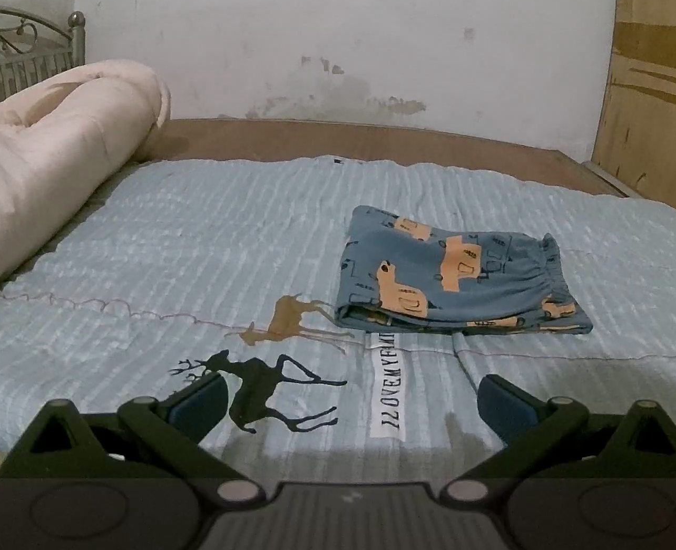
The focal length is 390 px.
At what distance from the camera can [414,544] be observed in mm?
45

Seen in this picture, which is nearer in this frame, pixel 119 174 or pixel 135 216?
pixel 135 216

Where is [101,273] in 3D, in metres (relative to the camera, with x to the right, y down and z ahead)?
(-0.256, -0.003, 0.369)

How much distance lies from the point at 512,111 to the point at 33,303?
157.2 cm

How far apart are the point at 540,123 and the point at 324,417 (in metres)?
1.546

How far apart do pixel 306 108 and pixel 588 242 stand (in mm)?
1227

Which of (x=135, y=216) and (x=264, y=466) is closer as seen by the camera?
(x=264, y=466)

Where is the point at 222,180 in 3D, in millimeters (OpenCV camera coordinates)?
(-191, -156, 611)

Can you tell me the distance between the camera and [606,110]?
1198 millimetres

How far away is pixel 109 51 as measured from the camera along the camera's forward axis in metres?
1.323

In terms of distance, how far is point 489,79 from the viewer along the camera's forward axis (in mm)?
1283

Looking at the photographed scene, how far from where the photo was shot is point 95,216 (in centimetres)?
50.2

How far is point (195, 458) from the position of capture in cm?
6.9

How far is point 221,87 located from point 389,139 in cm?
73.9

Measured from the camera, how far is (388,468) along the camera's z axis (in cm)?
18.7

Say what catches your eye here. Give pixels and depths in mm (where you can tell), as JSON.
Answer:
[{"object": "light blue bedspread", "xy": [223, 244], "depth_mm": 425}, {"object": "pants", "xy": [455, 276], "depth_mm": 348}, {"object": "stained white wall", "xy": [350, 23], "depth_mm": 1237}, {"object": "rolled cream quilt", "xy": [18, 192]}]

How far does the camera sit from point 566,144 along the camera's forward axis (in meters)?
1.357
